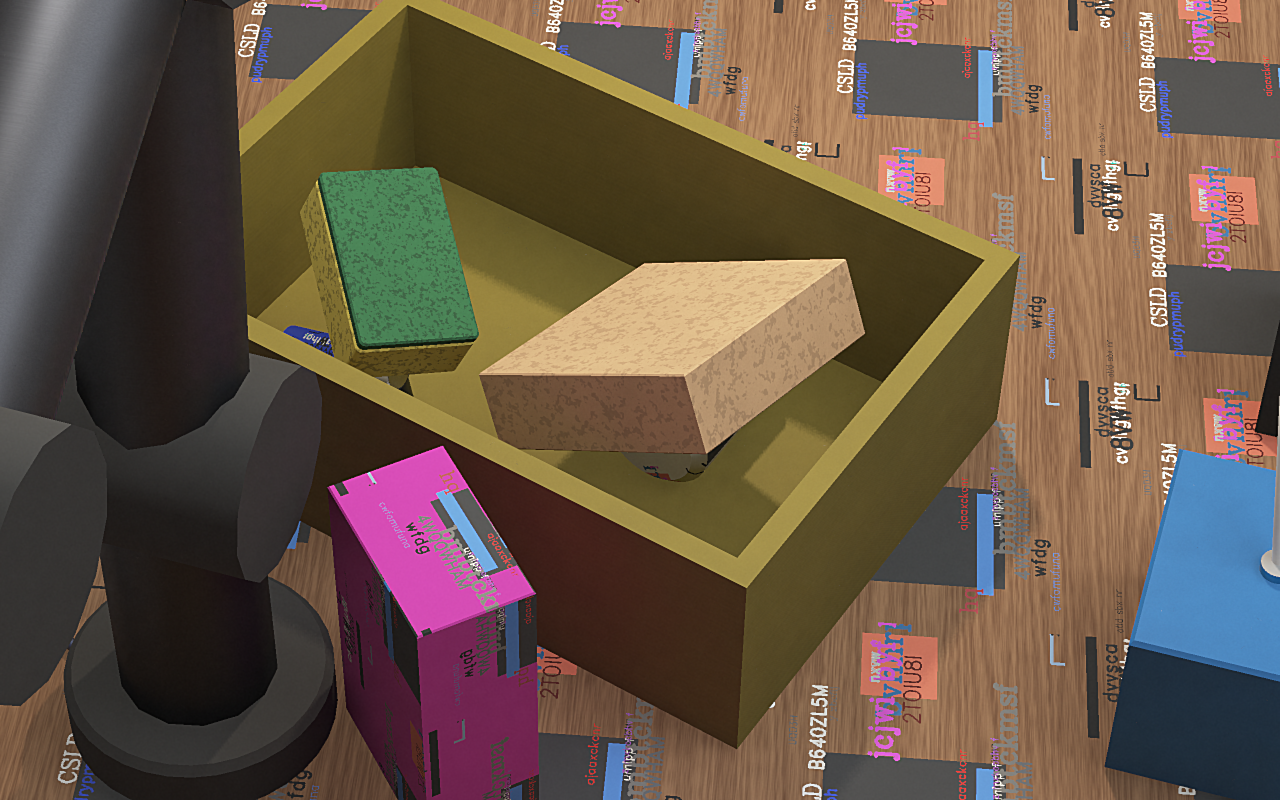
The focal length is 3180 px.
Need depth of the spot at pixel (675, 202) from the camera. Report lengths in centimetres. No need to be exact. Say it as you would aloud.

one hundred sixty-nine centimetres

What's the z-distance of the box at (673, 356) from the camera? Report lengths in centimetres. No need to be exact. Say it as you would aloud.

one hundred forty-nine centimetres

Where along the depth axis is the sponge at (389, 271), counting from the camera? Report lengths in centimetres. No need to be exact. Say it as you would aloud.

one hundred fifty-nine centimetres

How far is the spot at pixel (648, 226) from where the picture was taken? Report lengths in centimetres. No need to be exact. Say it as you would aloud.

one hundred seventy-one centimetres

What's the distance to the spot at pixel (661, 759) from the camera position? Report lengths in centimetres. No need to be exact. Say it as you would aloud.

one hundred fifty-two centimetres

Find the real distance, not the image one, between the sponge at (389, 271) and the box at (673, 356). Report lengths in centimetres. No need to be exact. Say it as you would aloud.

eighteen centimetres

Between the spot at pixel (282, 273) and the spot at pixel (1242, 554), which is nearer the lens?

the spot at pixel (1242, 554)

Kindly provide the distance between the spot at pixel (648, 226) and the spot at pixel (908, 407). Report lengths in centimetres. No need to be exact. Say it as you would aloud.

twenty-four centimetres

